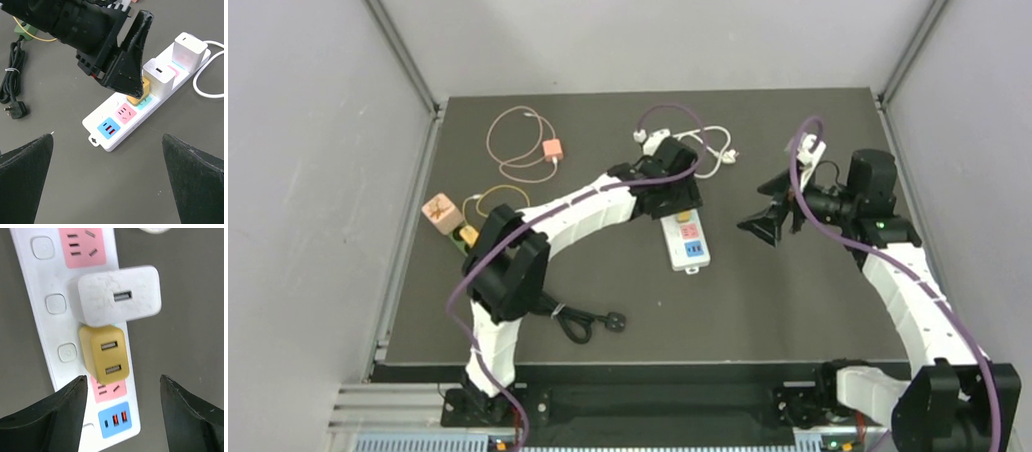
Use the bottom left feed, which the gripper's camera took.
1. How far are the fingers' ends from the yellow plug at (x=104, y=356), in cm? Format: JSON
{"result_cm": 2.2}
